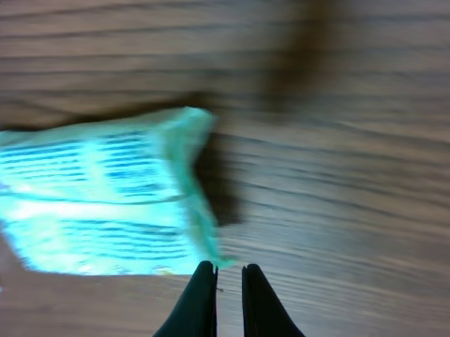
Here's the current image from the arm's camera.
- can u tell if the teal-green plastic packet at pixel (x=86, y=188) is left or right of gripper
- left
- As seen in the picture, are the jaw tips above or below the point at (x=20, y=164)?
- below
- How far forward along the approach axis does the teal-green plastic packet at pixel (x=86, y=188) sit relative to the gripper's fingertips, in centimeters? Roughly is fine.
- approx. 3 centimetres
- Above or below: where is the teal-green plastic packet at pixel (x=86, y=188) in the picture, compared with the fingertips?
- above
